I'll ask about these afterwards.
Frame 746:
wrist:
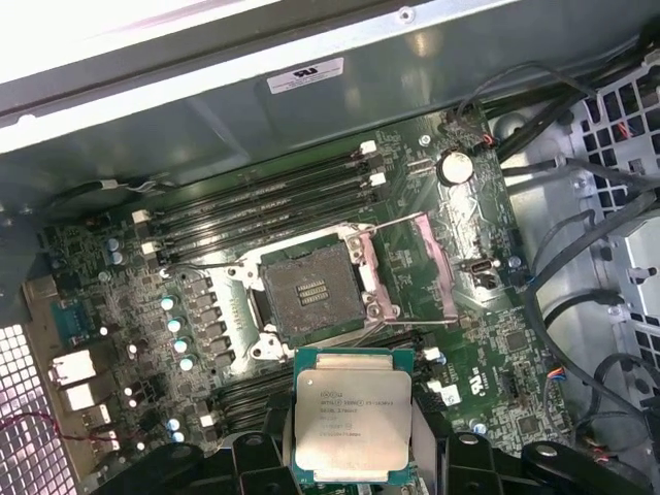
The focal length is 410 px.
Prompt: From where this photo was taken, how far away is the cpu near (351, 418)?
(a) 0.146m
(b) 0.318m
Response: (a) 0.146m

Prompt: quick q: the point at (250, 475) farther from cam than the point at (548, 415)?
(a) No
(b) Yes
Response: (a) No

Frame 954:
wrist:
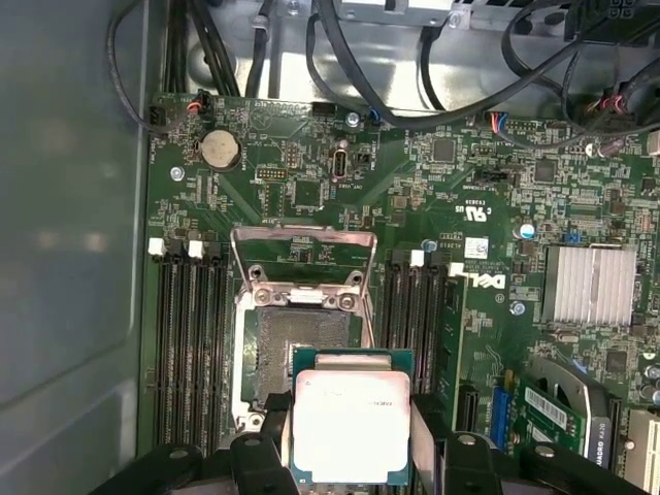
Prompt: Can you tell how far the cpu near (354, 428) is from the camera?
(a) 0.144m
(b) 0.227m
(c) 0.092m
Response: (a) 0.144m

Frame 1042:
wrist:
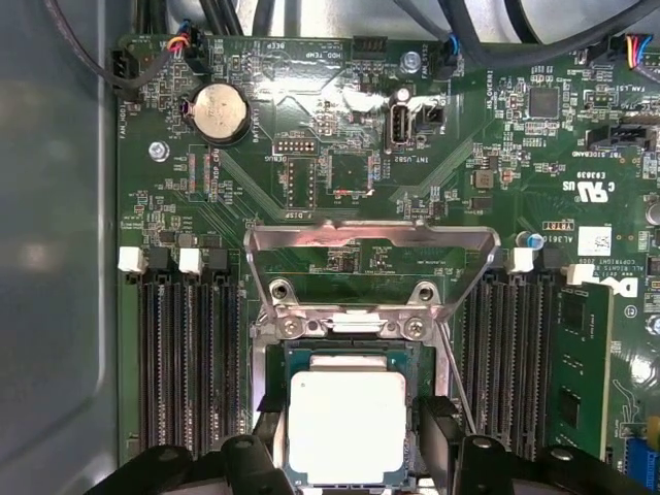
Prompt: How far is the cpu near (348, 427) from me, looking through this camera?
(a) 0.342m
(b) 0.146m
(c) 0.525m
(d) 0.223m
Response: (b) 0.146m

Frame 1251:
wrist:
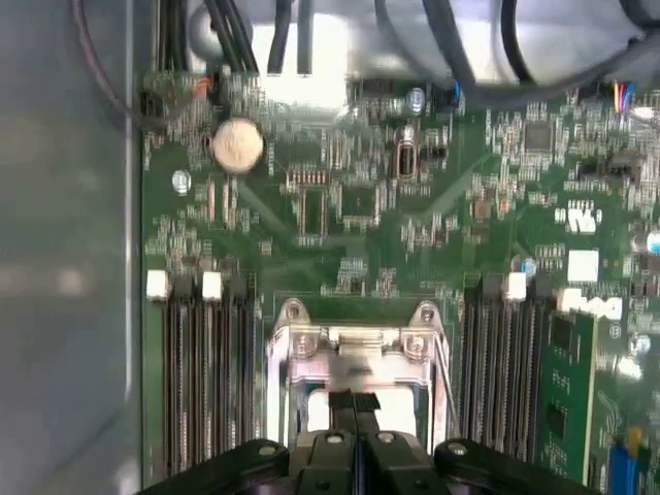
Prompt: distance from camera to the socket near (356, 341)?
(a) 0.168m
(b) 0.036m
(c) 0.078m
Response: (a) 0.168m

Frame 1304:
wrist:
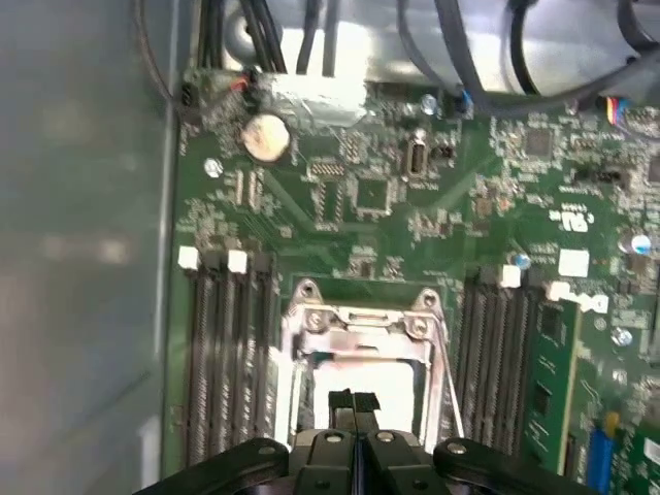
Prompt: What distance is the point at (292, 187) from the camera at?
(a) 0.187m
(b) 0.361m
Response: (a) 0.187m

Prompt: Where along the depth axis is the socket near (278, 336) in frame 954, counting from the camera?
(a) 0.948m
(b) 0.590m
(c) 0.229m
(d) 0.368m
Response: (c) 0.229m

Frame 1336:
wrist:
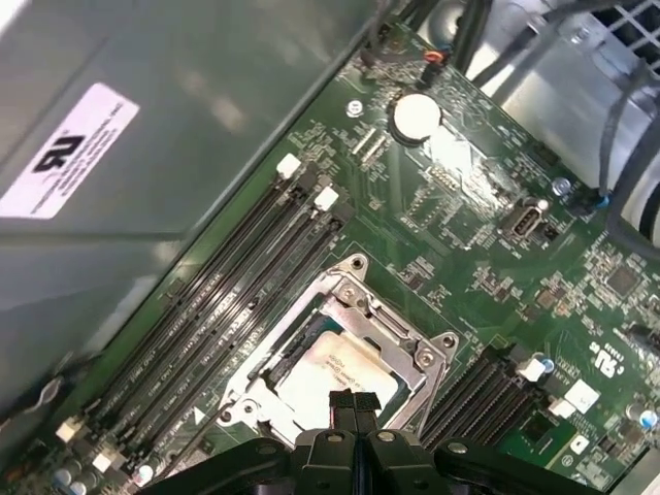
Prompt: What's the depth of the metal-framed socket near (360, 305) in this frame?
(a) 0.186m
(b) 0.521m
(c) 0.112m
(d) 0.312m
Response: (a) 0.186m

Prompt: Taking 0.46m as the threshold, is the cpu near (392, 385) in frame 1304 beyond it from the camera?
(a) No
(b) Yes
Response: (a) No

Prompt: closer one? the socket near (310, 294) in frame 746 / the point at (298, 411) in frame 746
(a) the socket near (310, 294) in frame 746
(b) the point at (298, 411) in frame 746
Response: (b) the point at (298, 411) in frame 746

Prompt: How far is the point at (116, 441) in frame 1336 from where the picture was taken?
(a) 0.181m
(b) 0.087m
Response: (a) 0.181m

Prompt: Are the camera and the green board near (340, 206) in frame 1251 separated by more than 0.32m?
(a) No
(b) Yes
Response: (a) No

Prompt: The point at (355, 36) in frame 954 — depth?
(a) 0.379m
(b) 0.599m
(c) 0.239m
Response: (c) 0.239m

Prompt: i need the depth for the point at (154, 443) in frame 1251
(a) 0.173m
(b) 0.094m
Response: (a) 0.173m

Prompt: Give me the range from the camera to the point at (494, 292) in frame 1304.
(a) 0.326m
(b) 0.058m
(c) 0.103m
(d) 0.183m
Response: (d) 0.183m

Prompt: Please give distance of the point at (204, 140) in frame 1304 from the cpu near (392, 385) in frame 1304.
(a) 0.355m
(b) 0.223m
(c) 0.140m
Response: (c) 0.140m

